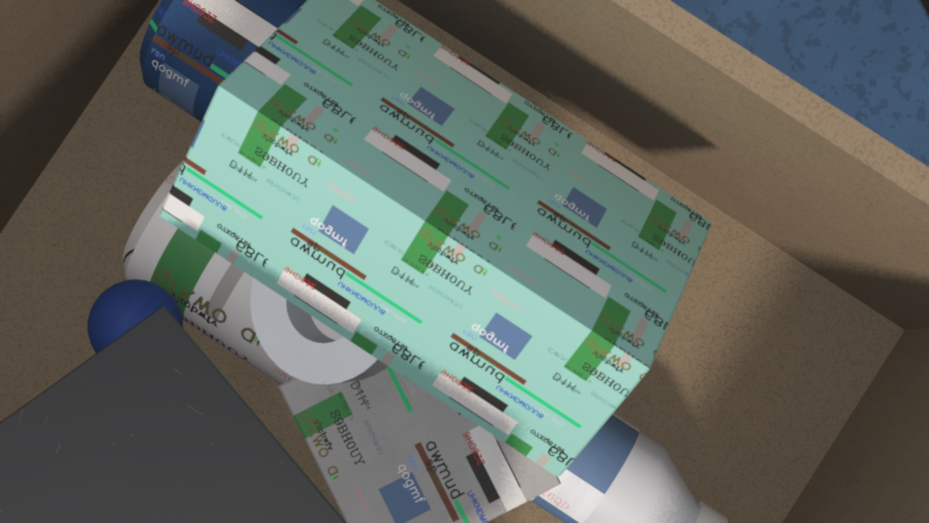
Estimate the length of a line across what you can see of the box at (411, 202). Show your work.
Actual size ≈ 17.0 cm
Edges: (224, 80), (653, 361)
Size in the image = √((653 − 224)² + (361 − 80)²) = 513 px
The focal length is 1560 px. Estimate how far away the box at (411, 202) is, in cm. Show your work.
Depth = focal length × actual size ÷ size in the image = 1560 × 17.0 ÷ 513 = 51.7 cm
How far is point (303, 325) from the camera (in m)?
0.617
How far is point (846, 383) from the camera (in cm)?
73.0
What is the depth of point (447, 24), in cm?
72.3
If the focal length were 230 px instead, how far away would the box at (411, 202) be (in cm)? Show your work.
Depth = focal length × actual size ÷ size in the image = 230 × 17.0 ÷ 513 = 7.6 cm
